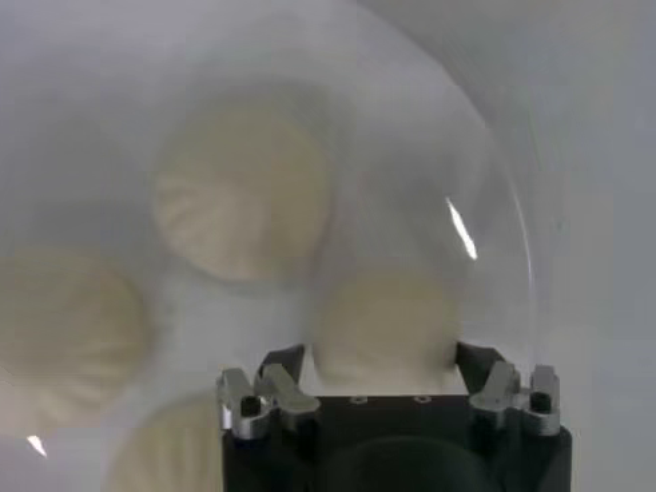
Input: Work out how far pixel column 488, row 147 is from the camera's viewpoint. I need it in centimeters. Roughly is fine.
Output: around 22 centimeters
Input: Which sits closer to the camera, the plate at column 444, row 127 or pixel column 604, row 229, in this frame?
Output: the plate at column 444, row 127
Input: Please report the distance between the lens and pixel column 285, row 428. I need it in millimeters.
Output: around 152 millimeters
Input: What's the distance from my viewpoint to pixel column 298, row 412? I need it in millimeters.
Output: around 149 millimeters
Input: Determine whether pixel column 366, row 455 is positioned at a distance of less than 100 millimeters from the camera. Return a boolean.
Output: false
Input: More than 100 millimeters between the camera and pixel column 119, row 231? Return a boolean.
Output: true
